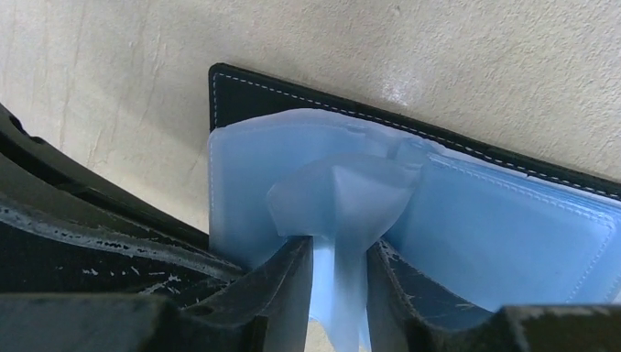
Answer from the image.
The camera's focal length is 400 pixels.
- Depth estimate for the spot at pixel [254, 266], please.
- 128 millimetres.
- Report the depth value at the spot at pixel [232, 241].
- 124 millimetres.
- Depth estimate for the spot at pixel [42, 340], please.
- 32 millimetres.
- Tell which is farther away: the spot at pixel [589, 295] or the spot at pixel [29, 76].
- The spot at pixel [29, 76].
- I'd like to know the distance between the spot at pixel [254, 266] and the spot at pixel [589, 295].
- 101 millimetres.
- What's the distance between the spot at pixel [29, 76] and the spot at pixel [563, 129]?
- 249 millimetres.
